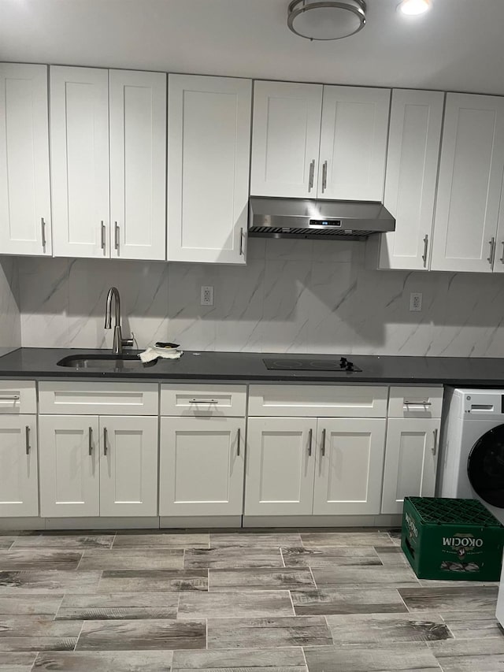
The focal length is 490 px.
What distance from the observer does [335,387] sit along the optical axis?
2.62m

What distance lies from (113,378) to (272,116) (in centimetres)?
165

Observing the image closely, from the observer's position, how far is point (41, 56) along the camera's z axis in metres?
2.47

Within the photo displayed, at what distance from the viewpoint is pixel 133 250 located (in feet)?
8.93

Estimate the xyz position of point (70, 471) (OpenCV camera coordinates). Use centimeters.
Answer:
(-95, 71, 256)

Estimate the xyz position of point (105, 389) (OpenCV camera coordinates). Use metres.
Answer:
(-0.75, 0.28, 2.53)

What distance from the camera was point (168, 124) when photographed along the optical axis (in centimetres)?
265

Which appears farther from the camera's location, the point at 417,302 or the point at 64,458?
the point at 417,302

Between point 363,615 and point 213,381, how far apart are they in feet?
4.14

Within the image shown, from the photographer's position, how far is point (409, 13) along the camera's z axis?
1.91m

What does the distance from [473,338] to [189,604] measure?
2388mm

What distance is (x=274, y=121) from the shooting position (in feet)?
8.82

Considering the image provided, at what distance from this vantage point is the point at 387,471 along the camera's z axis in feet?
8.84

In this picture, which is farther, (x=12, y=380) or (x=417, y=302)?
(x=417, y=302)

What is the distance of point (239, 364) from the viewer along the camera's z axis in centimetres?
278

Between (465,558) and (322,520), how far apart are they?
0.75m

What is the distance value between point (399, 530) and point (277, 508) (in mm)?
723

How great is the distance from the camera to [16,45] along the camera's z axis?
234 cm

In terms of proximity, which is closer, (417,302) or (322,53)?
(322,53)

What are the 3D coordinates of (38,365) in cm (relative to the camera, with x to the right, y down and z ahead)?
(-112, 16, 258)

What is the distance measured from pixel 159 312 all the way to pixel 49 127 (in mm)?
1183
